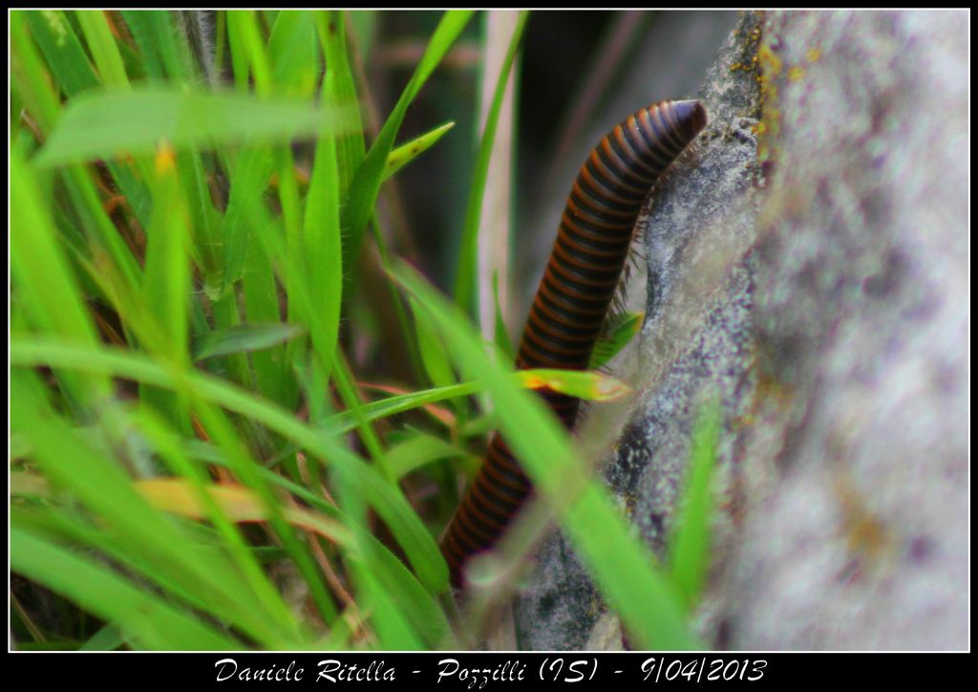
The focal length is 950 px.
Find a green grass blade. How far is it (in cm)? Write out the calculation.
Pixel: (567, 489)
Opposite edges: (403, 267), (682, 648)
Span in pixels = √((682 - 403)² + (648 - 267)²) = 472 px
Physical span ≈ 4.1 cm
Distance from the camera = focal length · physical span / span in pixels = 950 · 4.1 / 472 = 8.3 cm
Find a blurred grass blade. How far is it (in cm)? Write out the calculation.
Pixel: (177, 123)
Opposite edges: (51, 135), (348, 118)
Span in pixels = √((348 - 51)² + (135 - 118)²) = 297 px
Physical span ≈ 2.4 cm
Distance from the camera = focal length · physical span / span in pixels = 950 · 2.4 / 297 = 7.7 cm
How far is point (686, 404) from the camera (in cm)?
11.5
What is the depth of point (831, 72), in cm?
10.8
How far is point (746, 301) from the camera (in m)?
0.111
